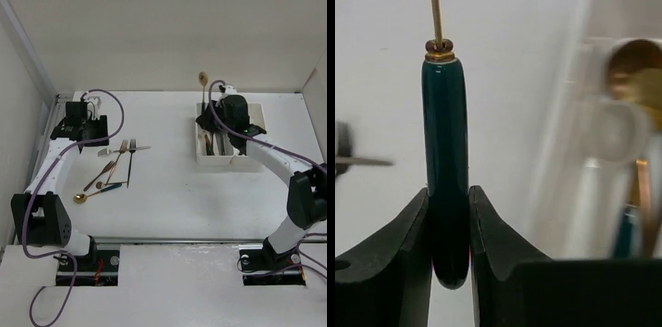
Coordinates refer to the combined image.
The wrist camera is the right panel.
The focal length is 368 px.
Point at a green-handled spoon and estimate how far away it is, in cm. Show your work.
Position in the image: (445, 121)
Edge pixels: (423, 106), (466, 105)
Apparent span = sqrt((466 - 423)^2 + (106 - 105)^2) = 43 px
Real span: about 1.3 cm
Distance = focal length * real span / apparent span = 368 * 1.3 / 43 = 11.1 cm
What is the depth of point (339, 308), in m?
0.04
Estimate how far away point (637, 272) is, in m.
0.03
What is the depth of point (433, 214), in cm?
11.8
